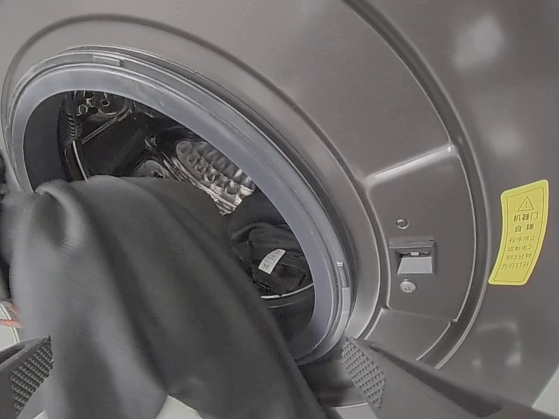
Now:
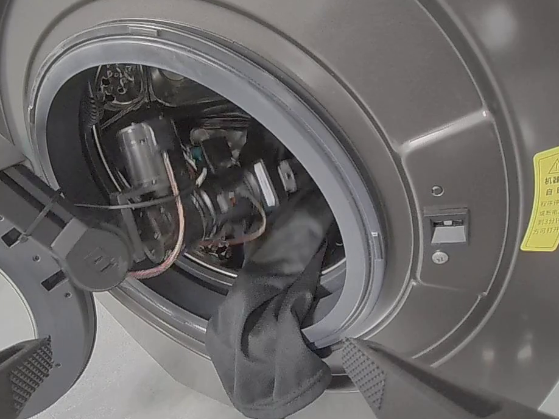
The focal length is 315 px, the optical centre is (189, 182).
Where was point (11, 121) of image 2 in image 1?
out of view
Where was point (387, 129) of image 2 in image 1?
[350, 162]
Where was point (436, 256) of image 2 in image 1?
[404, 285]
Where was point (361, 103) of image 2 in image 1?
[323, 136]
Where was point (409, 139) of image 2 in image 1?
[373, 172]
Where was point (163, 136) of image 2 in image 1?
moved
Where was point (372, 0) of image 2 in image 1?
[332, 33]
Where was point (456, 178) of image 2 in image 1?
[421, 212]
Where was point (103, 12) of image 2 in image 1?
[71, 38]
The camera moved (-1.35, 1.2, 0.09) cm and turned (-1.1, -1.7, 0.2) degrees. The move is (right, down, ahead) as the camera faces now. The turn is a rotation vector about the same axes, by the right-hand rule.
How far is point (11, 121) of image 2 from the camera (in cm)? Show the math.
Same point in image 1: out of view, so can't triangulate
Depth ≈ 31.1 cm
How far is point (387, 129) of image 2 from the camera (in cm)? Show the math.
Same point in image 1: (350, 162)
Lens distortion: too large to triangulate
Depth ≈ 12.2 cm
